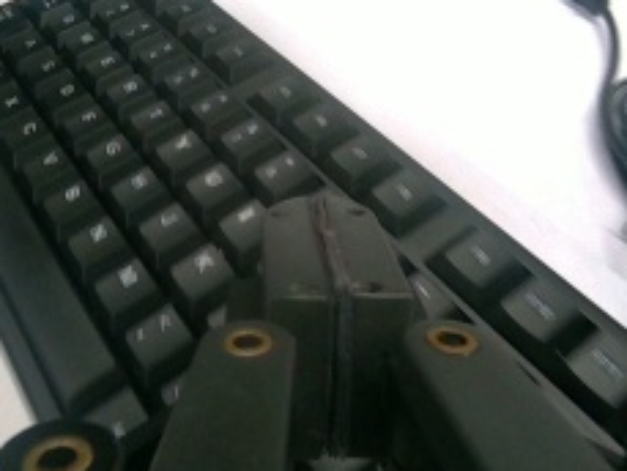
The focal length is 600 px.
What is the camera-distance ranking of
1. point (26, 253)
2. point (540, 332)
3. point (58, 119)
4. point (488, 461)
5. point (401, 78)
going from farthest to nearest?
point (401, 78)
point (58, 119)
point (26, 253)
point (540, 332)
point (488, 461)

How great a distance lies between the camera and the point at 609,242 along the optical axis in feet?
0.623

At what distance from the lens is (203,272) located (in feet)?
0.519

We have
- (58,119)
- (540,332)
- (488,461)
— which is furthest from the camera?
(58,119)

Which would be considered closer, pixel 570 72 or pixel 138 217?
pixel 138 217

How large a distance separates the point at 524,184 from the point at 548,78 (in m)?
0.057

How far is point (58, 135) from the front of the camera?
20.1cm

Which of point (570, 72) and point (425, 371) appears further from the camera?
point (570, 72)

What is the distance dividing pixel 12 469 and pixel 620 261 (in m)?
0.179

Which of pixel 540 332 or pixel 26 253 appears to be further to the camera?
pixel 26 253

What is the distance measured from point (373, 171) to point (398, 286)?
0.102 metres

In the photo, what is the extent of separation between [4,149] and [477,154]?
6.47 inches

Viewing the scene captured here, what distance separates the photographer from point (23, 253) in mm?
167

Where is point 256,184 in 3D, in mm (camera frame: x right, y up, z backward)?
(-18, 15, -180)

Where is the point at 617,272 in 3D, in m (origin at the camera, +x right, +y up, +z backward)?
(0.089, -0.011, -0.184)

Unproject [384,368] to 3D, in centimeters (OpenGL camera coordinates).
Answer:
(0.9, -1.7, -8.0)

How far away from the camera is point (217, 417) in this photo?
0.191 ft

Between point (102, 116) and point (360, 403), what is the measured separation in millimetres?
156

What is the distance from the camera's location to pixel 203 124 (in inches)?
7.64

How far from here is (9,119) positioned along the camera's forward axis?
20.0 centimetres

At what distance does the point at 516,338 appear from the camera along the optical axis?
0.487 ft

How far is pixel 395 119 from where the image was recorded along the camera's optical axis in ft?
0.728
